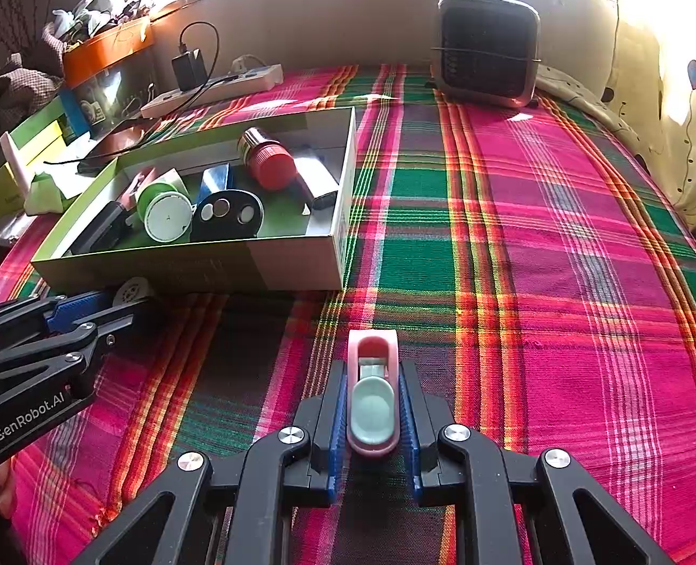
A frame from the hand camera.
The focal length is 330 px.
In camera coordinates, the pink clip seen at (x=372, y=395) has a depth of 10cm.
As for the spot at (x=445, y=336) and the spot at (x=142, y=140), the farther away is the spot at (x=142, y=140).
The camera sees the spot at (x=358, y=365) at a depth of 11cm.
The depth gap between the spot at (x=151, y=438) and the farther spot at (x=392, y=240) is 6cm.
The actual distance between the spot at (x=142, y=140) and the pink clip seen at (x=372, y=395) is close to 45cm.
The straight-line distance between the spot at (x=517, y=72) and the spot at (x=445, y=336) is 31cm.
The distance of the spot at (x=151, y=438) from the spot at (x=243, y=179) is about 19cm.
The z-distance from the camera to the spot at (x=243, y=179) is 24cm.
